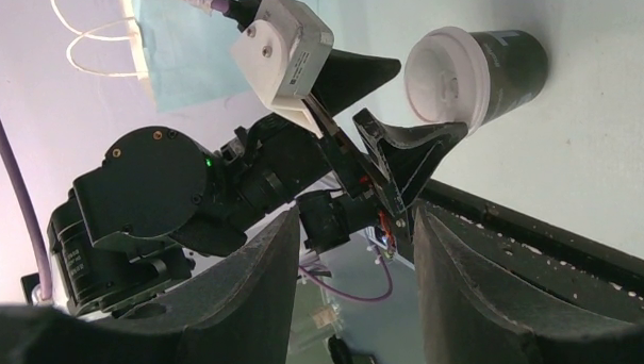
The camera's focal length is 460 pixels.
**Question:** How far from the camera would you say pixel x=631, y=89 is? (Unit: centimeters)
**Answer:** 31.8cm.

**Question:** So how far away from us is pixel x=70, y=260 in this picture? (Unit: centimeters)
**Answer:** 30.6cm.

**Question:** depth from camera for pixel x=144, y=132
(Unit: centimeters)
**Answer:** 24.3cm.

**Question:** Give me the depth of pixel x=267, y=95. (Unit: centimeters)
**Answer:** 25.0cm.

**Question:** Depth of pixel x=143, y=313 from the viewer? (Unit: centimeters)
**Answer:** 7.5cm.

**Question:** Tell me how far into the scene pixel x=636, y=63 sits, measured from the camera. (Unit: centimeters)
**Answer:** 30.9cm.

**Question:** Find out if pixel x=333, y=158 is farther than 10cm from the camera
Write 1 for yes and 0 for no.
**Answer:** 1

